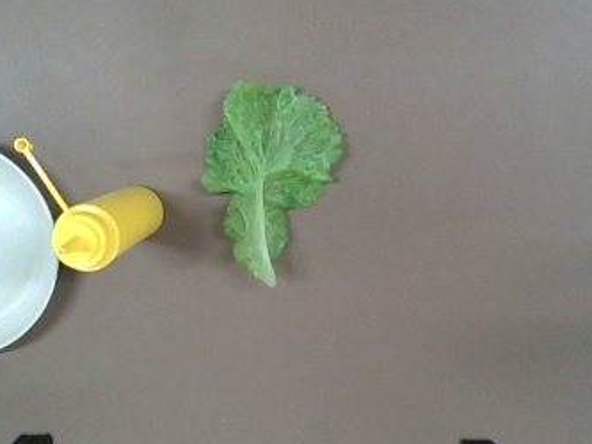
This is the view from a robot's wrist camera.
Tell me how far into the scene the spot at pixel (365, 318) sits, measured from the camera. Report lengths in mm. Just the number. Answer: 624
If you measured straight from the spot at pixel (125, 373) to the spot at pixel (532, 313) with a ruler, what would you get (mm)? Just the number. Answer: 376
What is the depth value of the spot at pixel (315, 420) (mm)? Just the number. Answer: 640
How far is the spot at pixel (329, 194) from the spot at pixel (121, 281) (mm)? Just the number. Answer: 205
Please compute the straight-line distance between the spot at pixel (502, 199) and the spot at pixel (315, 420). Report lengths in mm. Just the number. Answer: 263
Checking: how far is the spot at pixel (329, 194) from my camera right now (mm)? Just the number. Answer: 610
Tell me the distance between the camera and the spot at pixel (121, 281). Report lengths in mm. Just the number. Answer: 631
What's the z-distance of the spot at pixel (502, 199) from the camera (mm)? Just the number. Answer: 603
